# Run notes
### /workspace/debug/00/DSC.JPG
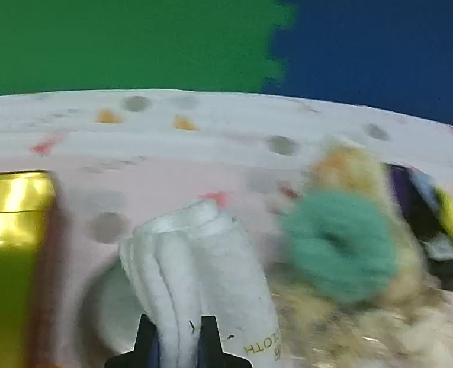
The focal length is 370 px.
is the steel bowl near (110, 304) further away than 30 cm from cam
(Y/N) N
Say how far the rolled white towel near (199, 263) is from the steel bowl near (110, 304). It comes to 11 cm.
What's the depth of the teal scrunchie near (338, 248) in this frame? Depth: 24 cm.
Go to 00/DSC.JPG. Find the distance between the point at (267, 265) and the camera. It's roughly 28 cm from the lens.
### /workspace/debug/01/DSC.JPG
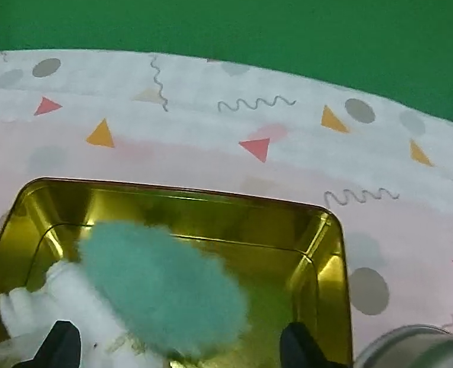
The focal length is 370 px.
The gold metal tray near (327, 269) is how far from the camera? Somewhere near 18 cm.
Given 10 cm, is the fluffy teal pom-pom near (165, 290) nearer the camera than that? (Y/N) N
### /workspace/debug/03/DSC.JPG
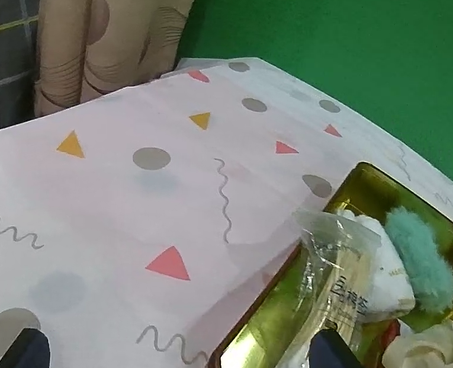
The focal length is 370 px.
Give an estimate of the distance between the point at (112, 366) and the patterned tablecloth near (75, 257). Roughly 7 cm in a straight line.
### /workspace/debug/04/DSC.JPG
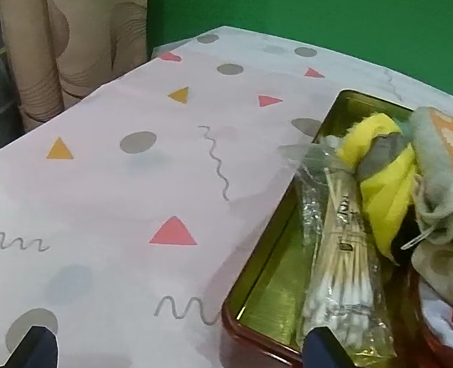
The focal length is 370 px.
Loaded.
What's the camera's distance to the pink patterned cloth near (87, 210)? It's about 24 cm away.
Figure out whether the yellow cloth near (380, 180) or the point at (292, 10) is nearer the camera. The yellow cloth near (380, 180) is nearer the lens.
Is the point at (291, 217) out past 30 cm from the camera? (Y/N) N
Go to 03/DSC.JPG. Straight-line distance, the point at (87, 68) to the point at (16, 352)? My estimate is 42 cm.
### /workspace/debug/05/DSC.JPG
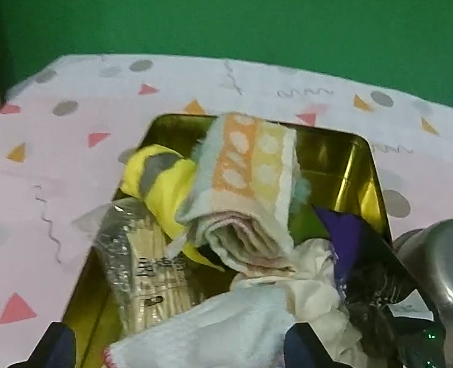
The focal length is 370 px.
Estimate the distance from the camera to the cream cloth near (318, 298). The camera is 17 cm from the cream cloth near (318, 298).
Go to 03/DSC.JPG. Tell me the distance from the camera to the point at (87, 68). Its depth is about 43 cm.
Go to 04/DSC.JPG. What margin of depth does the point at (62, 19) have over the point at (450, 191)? That's about 24 cm.
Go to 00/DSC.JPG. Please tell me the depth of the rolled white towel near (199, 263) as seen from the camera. The rolled white towel near (199, 263) sits about 12 cm away.
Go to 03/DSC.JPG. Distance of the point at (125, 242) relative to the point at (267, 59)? About 43 cm apart.
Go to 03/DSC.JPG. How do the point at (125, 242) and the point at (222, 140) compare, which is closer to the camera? Should be the point at (125, 242).
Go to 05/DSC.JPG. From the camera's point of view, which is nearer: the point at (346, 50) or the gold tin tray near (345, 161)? The gold tin tray near (345, 161).
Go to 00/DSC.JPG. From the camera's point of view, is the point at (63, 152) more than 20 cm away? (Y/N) Y
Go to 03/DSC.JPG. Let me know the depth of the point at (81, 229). It's roughly 23 cm from the lens.
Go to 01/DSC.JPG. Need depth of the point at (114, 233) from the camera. That's 17 cm.
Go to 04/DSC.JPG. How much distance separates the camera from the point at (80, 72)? Roughly 43 cm.
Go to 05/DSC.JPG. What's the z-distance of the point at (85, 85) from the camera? I'd estimate 43 cm.
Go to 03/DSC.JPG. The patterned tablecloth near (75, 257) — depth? About 21 cm.
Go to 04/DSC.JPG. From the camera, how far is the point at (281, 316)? Somewhere near 18 cm.
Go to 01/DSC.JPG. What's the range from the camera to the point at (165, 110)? 30 cm.
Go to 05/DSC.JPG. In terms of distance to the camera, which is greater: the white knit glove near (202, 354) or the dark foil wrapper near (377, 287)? Farther: the dark foil wrapper
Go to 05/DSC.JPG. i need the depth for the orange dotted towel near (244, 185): The orange dotted towel near (244, 185) sits about 18 cm away.
